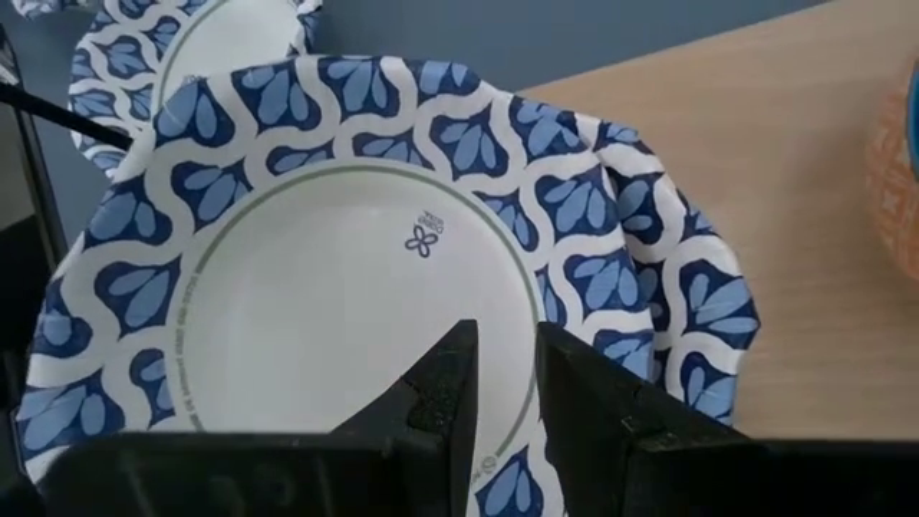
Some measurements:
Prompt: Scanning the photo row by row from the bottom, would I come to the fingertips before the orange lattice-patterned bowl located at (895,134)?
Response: Yes.

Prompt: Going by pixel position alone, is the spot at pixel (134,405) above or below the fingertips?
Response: Below.

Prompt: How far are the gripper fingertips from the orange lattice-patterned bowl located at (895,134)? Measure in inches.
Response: Approximately 4 inches.

